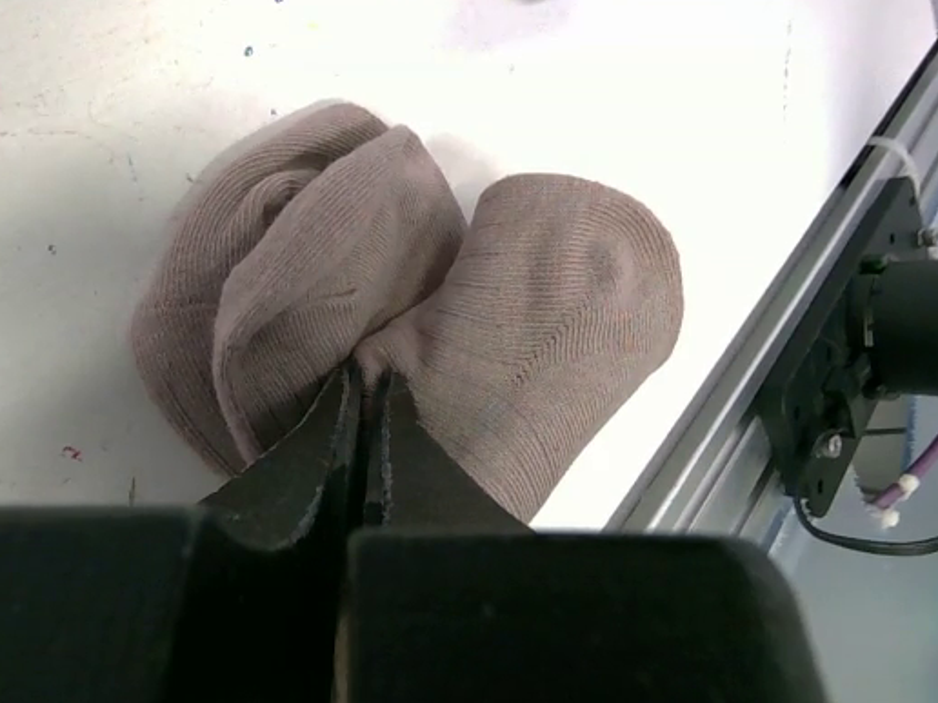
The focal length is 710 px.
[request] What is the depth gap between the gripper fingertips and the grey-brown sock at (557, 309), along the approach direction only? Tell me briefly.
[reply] That'd be 0.9 centimeters.
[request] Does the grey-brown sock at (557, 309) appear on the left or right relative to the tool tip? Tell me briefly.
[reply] That's right.
